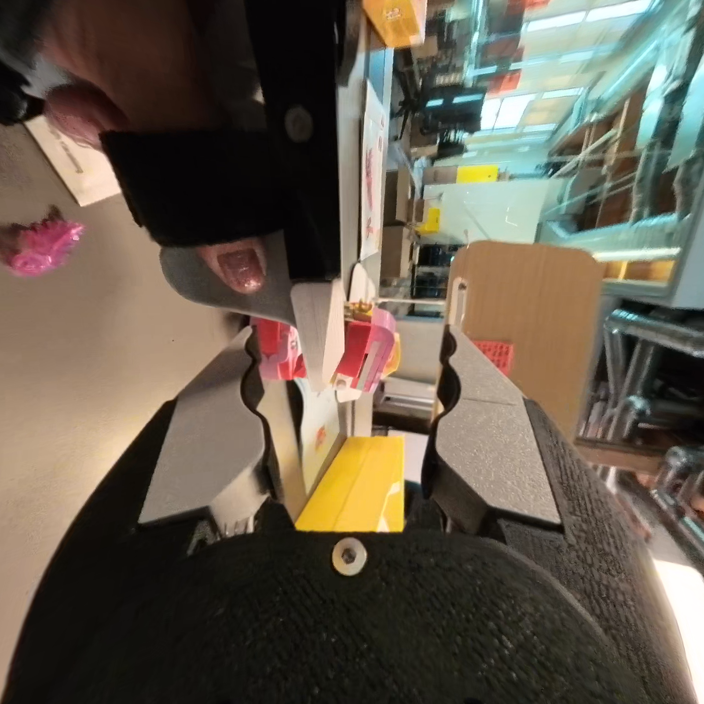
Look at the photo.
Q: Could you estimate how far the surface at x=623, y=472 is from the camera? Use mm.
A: approximately 2953 mm
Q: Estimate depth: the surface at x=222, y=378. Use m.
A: approximately 0.097 m
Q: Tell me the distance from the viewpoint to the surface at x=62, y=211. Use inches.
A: approximately 4.5 in
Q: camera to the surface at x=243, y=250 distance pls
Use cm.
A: approximately 8.6 cm
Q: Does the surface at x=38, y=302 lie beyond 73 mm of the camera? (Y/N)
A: Y
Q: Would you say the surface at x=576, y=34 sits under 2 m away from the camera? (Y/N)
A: N
